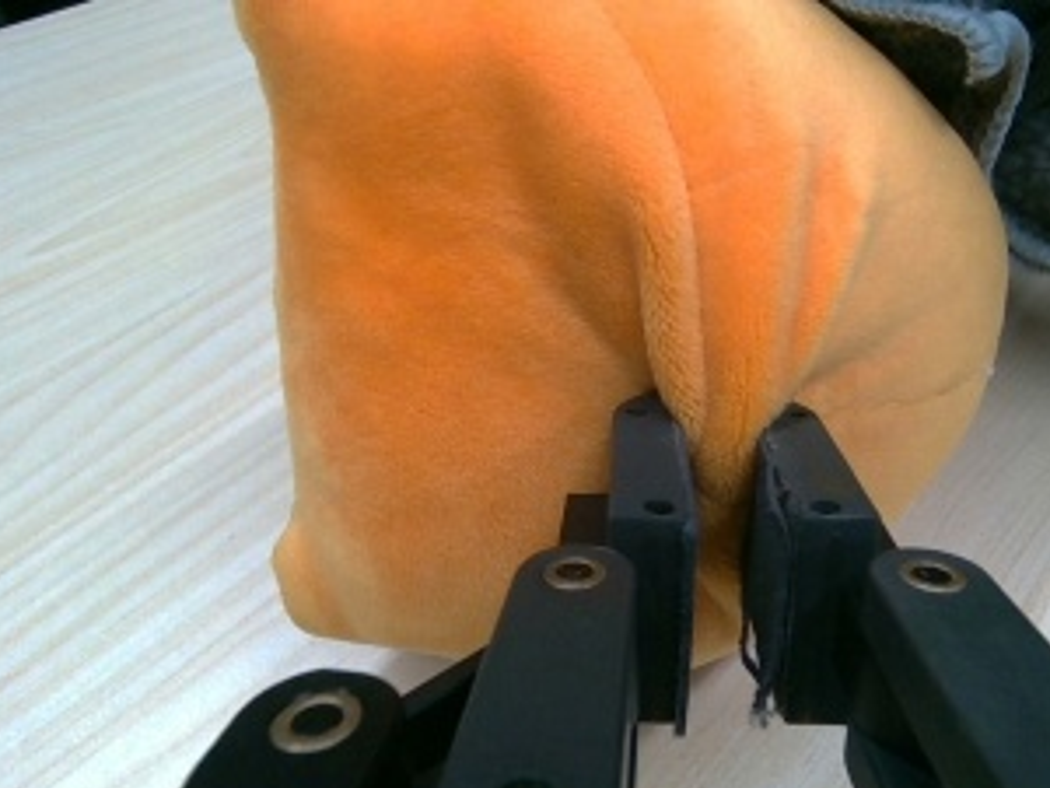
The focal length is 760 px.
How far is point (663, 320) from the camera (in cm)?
9.2
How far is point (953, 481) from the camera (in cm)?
18.4
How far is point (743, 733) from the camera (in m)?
0.146
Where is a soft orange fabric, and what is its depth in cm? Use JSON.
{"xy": [624, 197], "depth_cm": 8.8}
